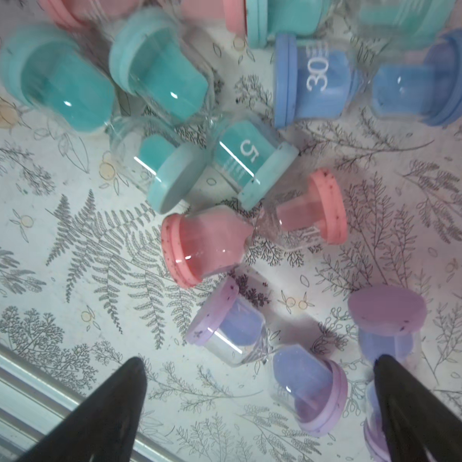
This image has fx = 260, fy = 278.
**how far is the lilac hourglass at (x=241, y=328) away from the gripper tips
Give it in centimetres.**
About 6 cm.

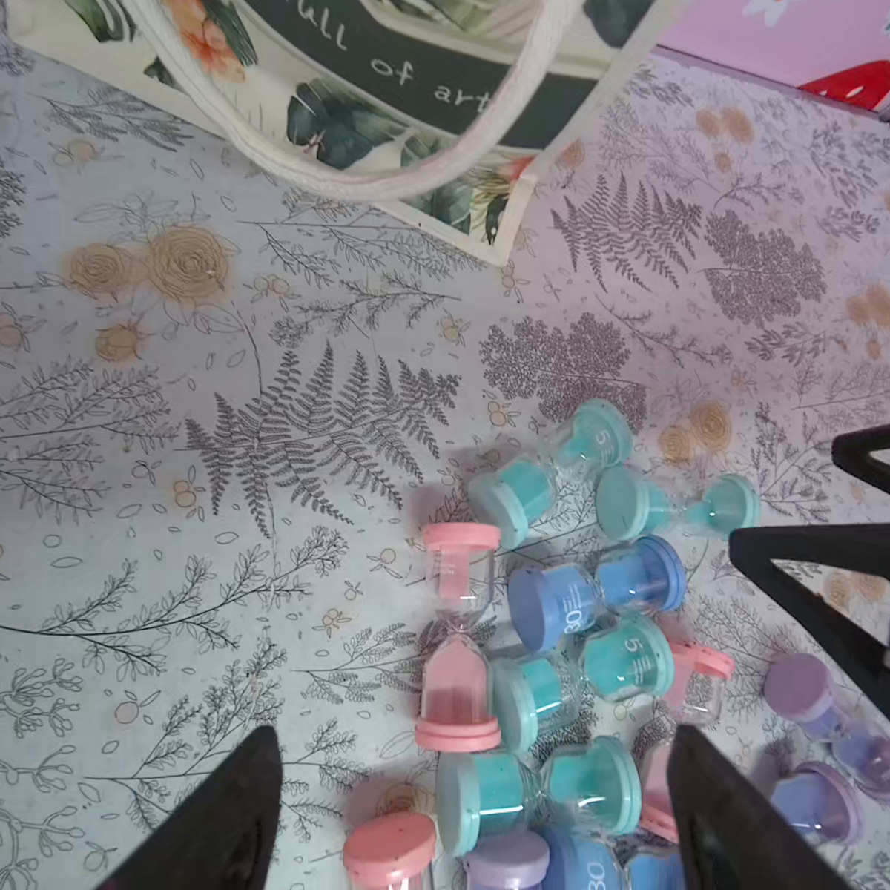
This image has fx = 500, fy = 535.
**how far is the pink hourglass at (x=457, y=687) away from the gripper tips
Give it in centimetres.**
About 16 cm.

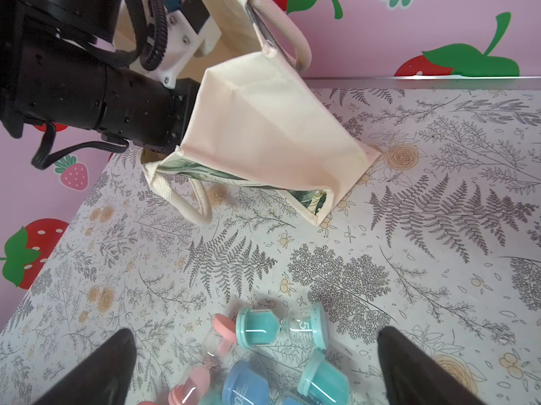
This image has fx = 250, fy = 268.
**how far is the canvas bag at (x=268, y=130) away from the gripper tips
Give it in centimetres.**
About 16 cm.

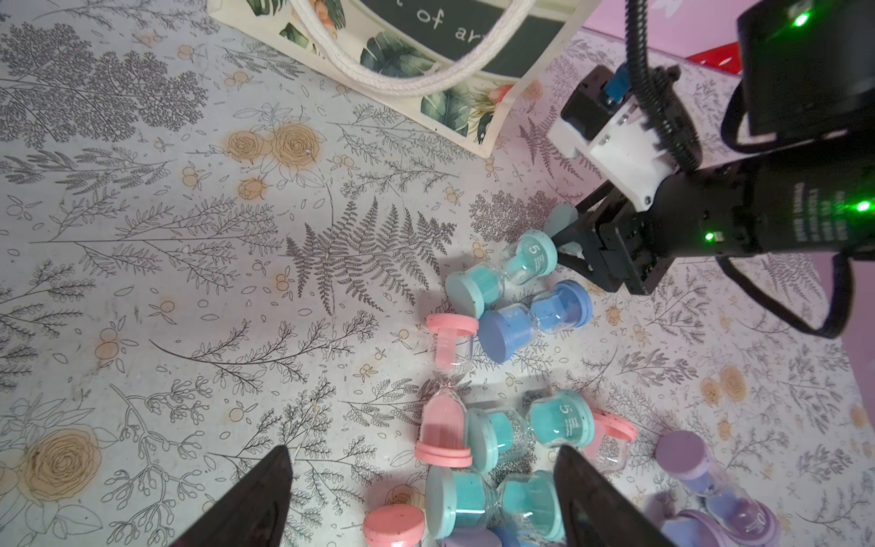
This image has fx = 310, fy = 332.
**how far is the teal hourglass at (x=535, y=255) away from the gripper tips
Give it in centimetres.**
About 21 cm.

